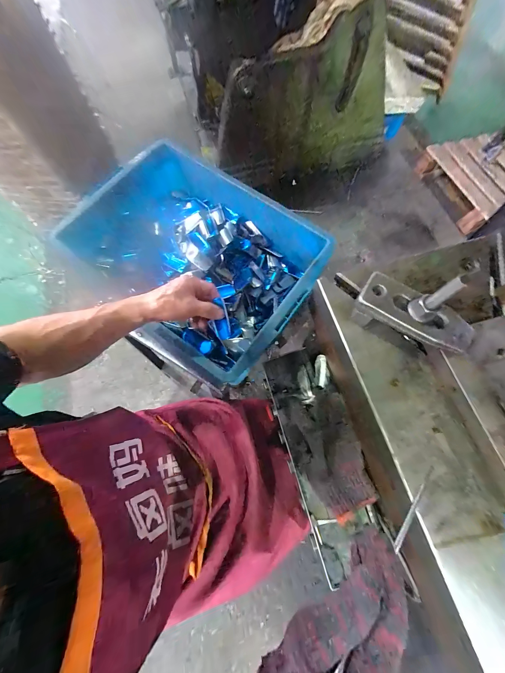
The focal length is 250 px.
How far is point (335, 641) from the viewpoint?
0.632ft

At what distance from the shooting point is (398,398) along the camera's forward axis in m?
0.37

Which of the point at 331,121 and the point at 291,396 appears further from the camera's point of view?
the point at 331,121

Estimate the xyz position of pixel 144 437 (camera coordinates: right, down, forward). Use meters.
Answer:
(-0.160, 0.150, 0.379)

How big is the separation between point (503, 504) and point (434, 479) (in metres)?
0.09

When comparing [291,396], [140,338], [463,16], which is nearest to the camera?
[291,396]

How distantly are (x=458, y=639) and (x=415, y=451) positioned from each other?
1138 mm

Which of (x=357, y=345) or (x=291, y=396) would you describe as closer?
(x=357, y=345)

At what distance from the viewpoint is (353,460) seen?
0.44 meters

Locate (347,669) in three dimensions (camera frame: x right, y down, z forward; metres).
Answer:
(0.070, 0.246, 0.188)

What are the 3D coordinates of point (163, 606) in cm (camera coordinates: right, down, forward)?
(-10.7, 32.5, 30.6)

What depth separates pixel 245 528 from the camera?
47.2cm

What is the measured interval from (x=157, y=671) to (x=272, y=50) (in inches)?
91.90

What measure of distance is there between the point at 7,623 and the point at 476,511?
1.569 feet

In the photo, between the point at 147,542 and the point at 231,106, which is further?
the point at 231,106

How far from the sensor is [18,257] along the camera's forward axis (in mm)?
1401

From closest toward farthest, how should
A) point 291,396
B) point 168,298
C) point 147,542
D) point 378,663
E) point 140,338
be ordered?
point 378,663 < point 147,542 < point 168,298 < point 291,396 < point 140,338

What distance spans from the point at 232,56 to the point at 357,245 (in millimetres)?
1151

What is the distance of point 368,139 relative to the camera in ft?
5.04

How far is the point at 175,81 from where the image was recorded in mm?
1773

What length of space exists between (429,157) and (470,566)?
201.3 centimetres

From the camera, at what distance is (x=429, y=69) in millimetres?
1557

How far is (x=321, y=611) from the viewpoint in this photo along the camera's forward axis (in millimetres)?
207
